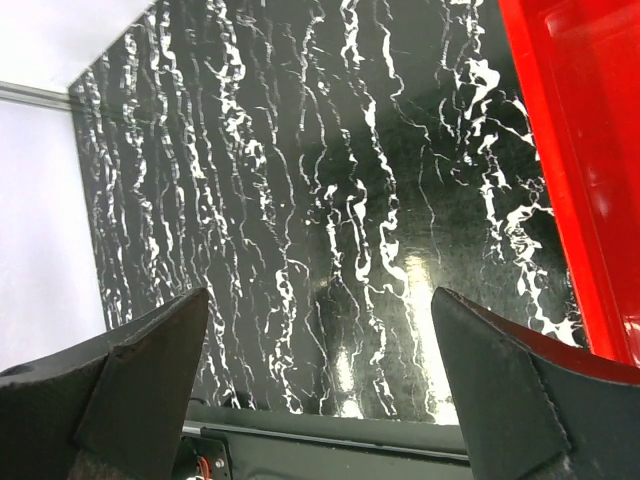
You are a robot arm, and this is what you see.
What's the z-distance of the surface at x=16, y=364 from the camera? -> approx. 75.6 centimetres
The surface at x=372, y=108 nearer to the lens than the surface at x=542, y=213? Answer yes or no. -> no
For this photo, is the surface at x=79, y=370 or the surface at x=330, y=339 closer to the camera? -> the surface at x=79, y=370
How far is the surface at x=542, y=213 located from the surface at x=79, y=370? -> approx. 38.1 centimetres
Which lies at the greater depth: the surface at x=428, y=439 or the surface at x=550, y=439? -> the surface at x=428, y=439
